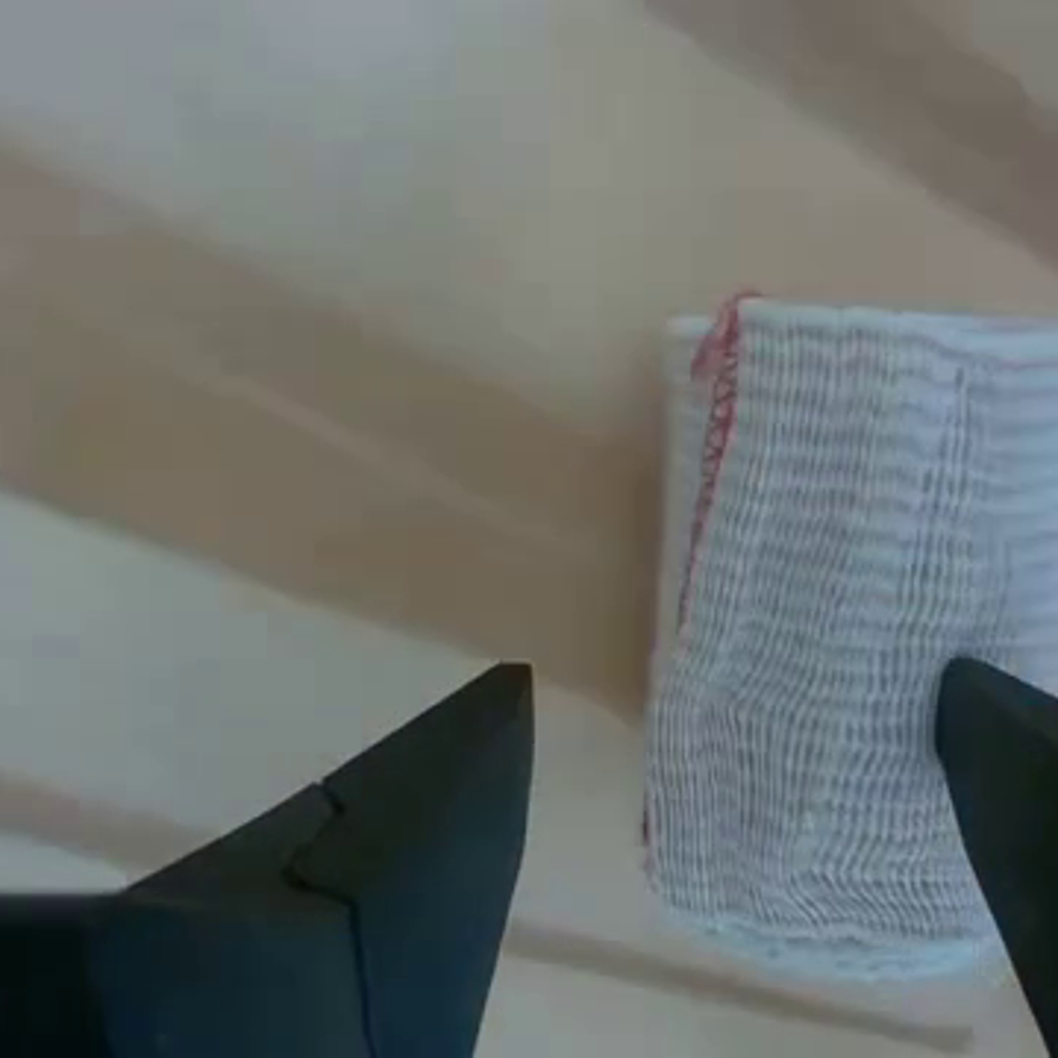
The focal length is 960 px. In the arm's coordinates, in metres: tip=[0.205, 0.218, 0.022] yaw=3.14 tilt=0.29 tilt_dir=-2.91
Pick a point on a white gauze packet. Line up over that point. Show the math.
White gauze packet: pixel (862, 636)
Where the gripper would land: (735, 689)
Error right in the picture ≈ 0.013 m
Error up in the picture ≈ 0.007 m
Picture right, in the arm's axes = (cos(yaw), sin(yaw)) = (cos(3.14), sin(3.14)) = (-1.000, 0.002)
Picture up, in the arm's axes = (-sin(yaw), cos(yaw)) = (-0.002, -1.000)
Move = error right × picture right + error up × picture up = 0.013 × (-1.000, 0.002) + 0.007 × (-0.002, -1.000) = (-0.013, -0.007) m
New position = tip + move = (0.205, 0.218) + (-0.013, -0.007) = (0.192, 0.211) m
Length of the move = √((-0.013)² + (-0.007)²) = 0.015 m
Lined up before the move (within 0.02 m)? 0.015 < 0.02, so yes
